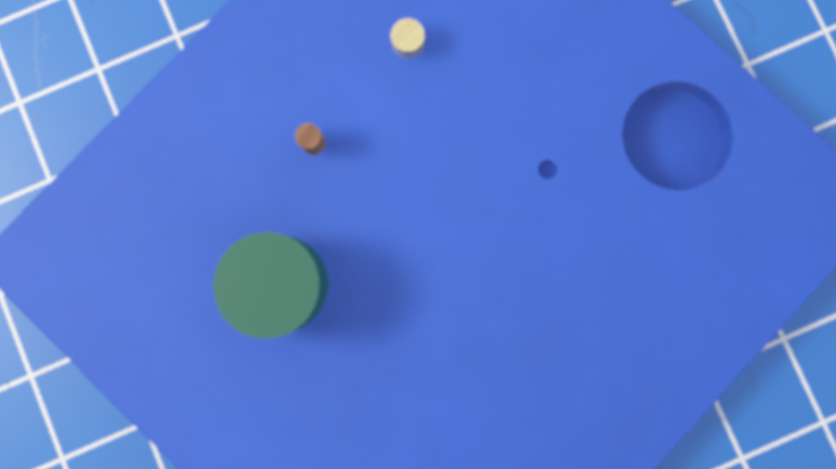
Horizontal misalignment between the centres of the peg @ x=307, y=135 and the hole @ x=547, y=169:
7 cm
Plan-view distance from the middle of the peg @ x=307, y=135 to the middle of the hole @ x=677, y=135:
11 cm
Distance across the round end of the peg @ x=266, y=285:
3 cm
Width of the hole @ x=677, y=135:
3 cm
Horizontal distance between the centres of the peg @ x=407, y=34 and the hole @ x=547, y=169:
6 cm
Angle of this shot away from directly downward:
2 degrees
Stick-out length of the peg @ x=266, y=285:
3 cm
